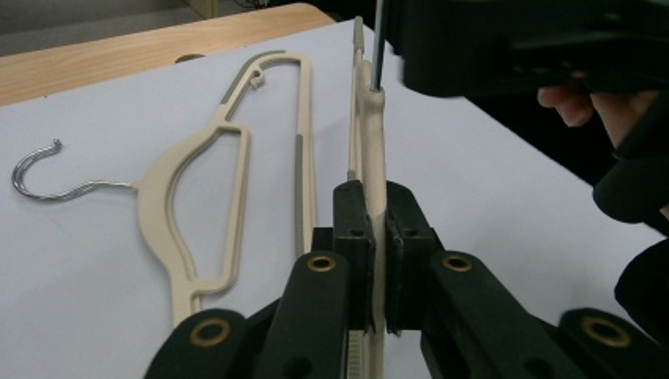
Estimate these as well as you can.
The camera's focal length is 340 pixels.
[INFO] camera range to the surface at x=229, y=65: 14.5 inches
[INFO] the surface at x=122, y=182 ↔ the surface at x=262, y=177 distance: 4.1 inches
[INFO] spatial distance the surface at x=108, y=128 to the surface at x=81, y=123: 0.8 inches
